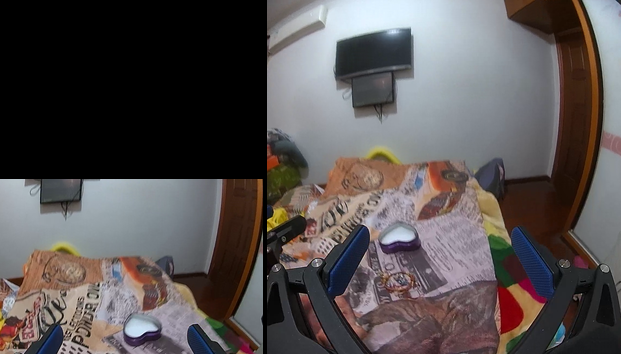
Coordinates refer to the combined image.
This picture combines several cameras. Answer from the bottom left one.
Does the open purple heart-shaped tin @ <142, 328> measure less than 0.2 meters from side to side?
Yes.
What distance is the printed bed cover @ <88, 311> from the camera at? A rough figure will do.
Approx. 0.43 meters.
